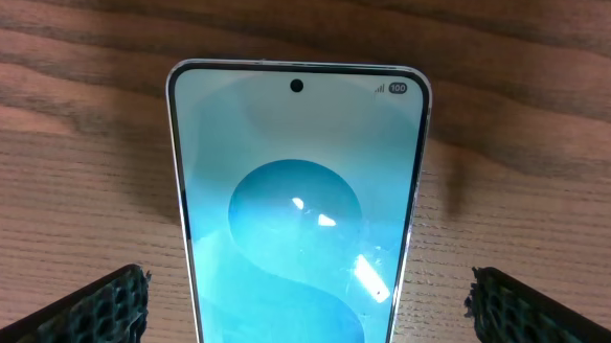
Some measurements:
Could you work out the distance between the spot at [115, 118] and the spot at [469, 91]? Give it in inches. About 4 in
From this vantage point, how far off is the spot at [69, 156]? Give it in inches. About 4 in
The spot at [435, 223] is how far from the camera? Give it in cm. About 11 cm
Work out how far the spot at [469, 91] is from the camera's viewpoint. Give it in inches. About 4 in
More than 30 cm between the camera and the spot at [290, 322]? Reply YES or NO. NO
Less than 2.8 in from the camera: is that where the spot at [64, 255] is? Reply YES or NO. NO
